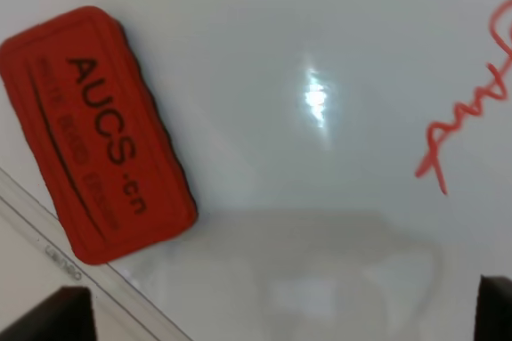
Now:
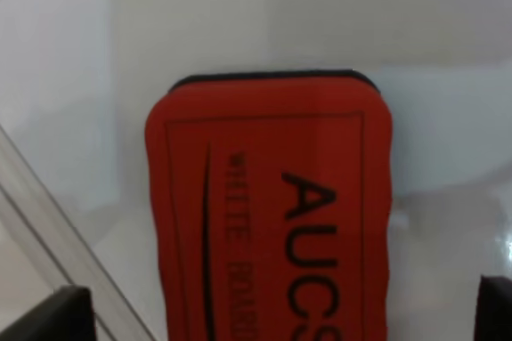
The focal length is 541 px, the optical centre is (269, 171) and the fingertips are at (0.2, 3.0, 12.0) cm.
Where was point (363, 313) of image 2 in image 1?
[139, 123]
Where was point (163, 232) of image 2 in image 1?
[19, 114]
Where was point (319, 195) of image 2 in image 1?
[88, 64]
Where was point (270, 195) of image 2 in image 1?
[63, 71]
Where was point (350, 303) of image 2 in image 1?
[129, 119]
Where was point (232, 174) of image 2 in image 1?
[42, 69]
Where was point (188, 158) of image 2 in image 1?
[17, 66]
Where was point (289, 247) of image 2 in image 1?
[85, 98]
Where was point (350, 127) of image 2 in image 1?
[88, 26]
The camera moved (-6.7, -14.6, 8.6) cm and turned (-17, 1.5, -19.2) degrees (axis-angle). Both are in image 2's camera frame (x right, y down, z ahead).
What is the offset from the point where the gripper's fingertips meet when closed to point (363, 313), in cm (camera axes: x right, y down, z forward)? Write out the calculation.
In image 1: (139, 123)
Lens distortion: small
Corrected for the turn = (139, 123) rotated by (17, -1.5, 19.2) degrees = (166, -94)
Shift in y = -94 - 313 = -407 px
Pixels from centre = -94 - 171 = -265 px
Depth = (focal length * move down - pixels from centre * move ahead) / shift = (541 * (-14.6) - (-265) * 8.6) / (-407) = (-7898.6 - (-2279)) / (-407) = -5619.6 / (-407) = 13.8 cm
Right of the camera = (x - centre x) * depth / focal length = (363 - 269) * 13.8 / 541 = 2.4 cm
Down from the camera = (y - centre y) * depth / focal length = (313 - 171) * 13.8 / 541 = 3.6 cm
From the fingertips = (right, down, depth) - fingertips = (2.4, 3.6, 13.8) - (0.2, 3.0, 12.0) = (2.2, 0.6, 1.8) cm
Between the fingers? maybe
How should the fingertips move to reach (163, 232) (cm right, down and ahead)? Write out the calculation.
In image 1: (19, 114)
Lens distortion: small
Corrected for the turn = (19, 114) rotated by (17, -1.5, 19.2) degrees = (40, -153)
Shift in y = -153 - 232 = -385 px
Pixels from centre = -153 - 171 = -324 px
Depth = (focal length * move down - pixels from centre * move ahead) / shift = (541 * (-14.6) - (-324) * 8.6) / (-385) = (-7898.6 - (-2786.4)) / (-385) = -5112.2 / (-385) = 13.3 cm
Right of the camera = (x - centre x) * depth / focal length = (163 - 269) * 13.3 / 541 = -2.6 cm
Down from the camera = (y - centre y) * depth / focal length = (232 - 171) * 13.3 / 541 = 1.5 cm
From the fingertips = (right, down, depth) - fingertips = (-2.6, 1.5, 13.3) - (0.2, 3.0, 12.0) = (-2.8, -1.5, 1.3) cm
Between the fingers? no
